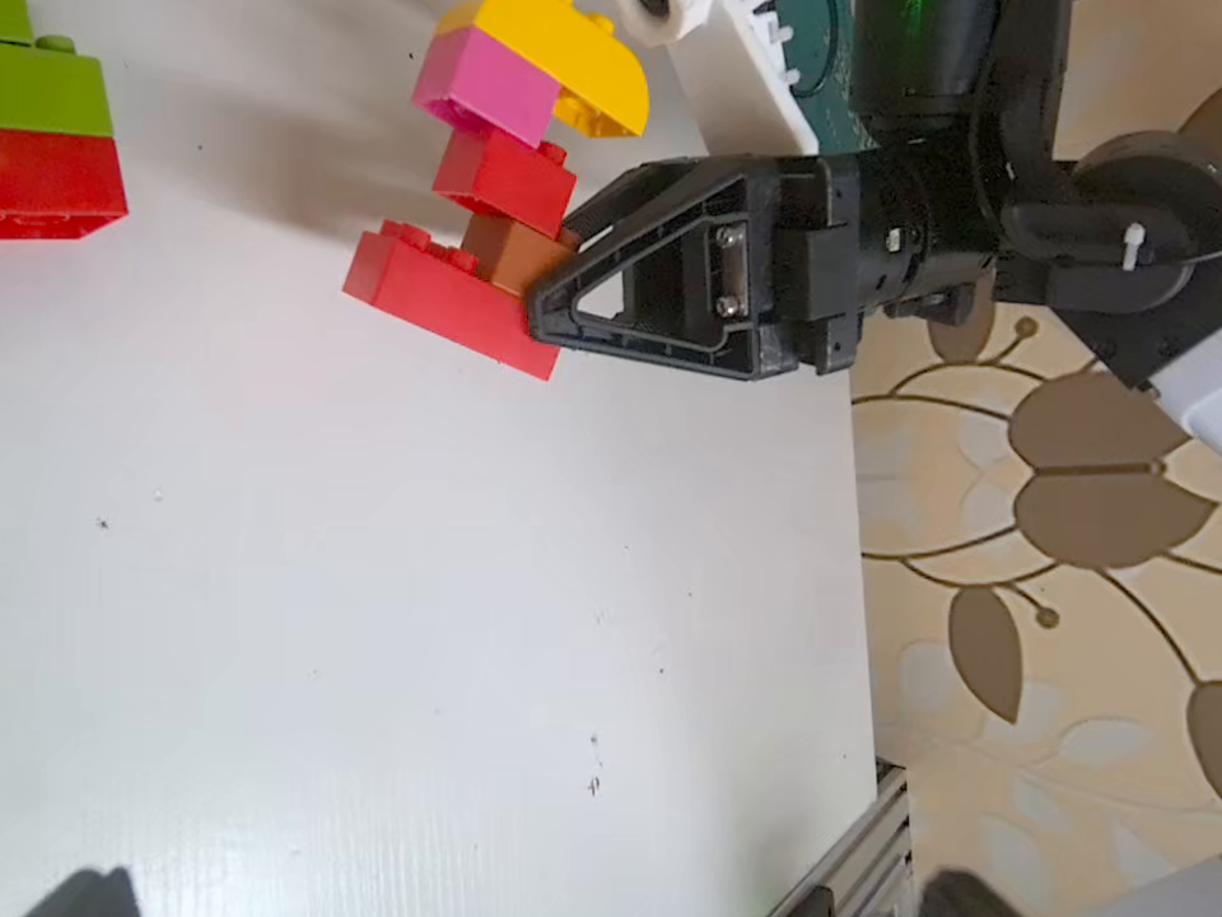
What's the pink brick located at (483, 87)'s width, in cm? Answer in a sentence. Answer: I'd estimate 2.7 centimeters.
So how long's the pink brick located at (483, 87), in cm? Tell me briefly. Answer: 4.2 centimeters or so.
